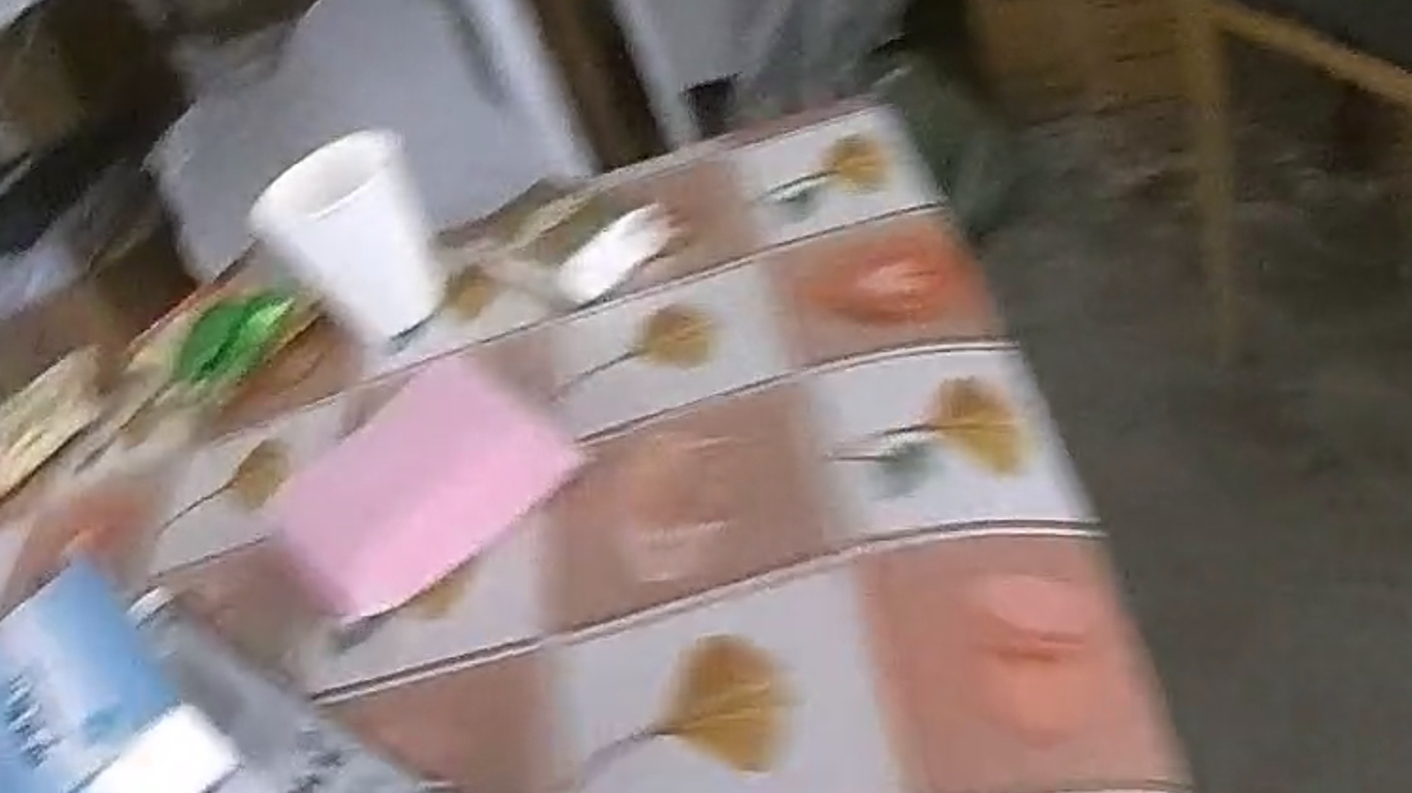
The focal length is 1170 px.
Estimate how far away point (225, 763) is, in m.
0.34
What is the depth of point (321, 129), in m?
1.50
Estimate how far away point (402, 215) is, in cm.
53.7
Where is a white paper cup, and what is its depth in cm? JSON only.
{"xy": [338, 217], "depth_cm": 51.4}
